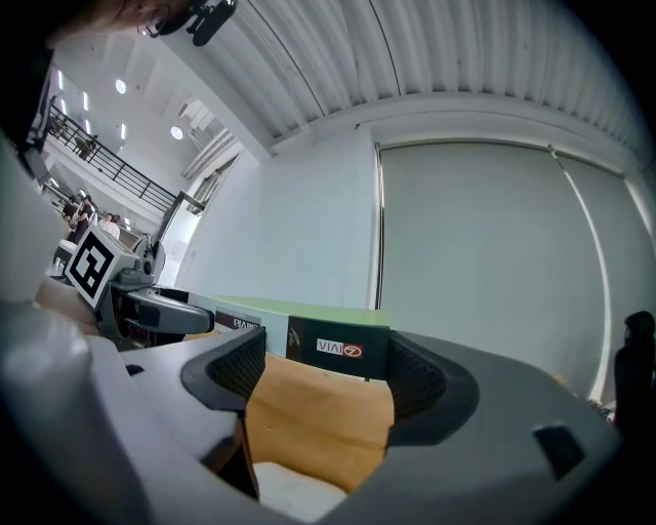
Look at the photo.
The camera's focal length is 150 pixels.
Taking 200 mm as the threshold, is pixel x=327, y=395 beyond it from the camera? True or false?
true
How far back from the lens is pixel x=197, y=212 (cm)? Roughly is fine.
It's about 311 cm away.
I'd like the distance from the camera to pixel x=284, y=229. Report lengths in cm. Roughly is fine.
The depth is 96 cm.
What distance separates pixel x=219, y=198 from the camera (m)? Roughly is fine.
1.80 m.
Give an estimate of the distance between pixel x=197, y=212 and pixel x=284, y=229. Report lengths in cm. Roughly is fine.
It comes to 375 cm.
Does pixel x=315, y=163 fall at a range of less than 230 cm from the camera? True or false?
true
